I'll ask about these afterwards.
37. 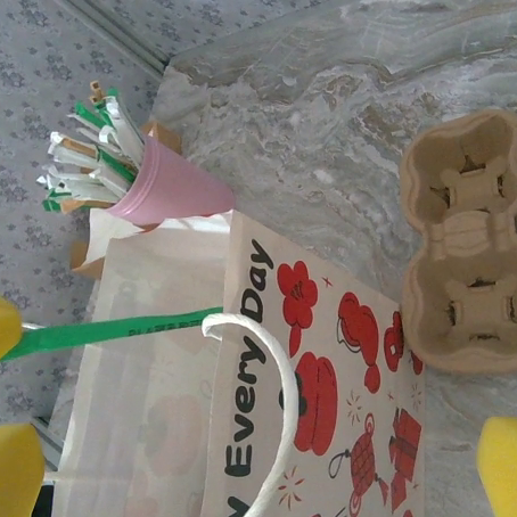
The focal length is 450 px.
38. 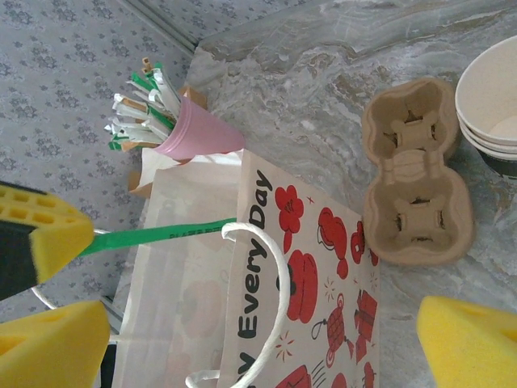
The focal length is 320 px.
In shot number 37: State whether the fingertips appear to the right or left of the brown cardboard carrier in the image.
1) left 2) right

1

